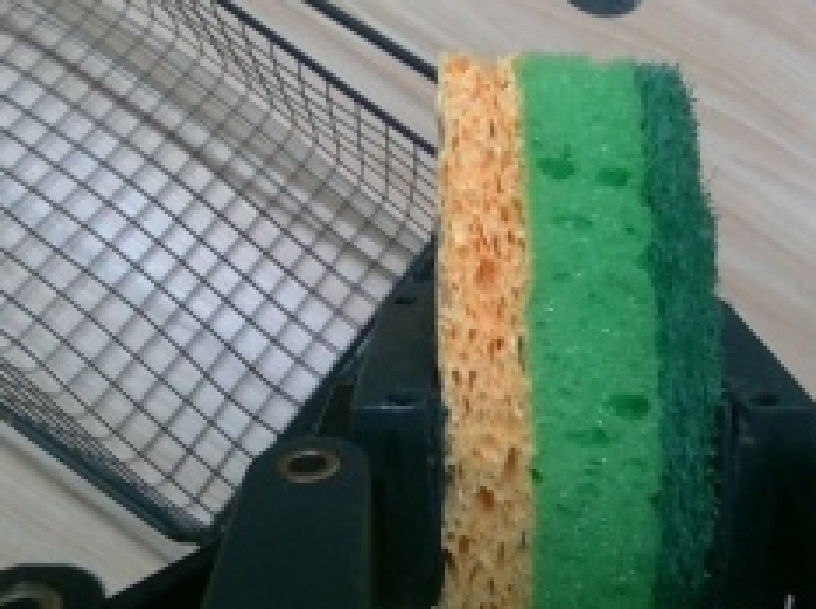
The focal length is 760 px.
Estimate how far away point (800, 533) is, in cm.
7.2
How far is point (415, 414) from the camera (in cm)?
7.3
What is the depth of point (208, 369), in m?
0.291
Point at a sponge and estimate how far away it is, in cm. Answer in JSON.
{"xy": [579, 313], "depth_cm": 7.4}
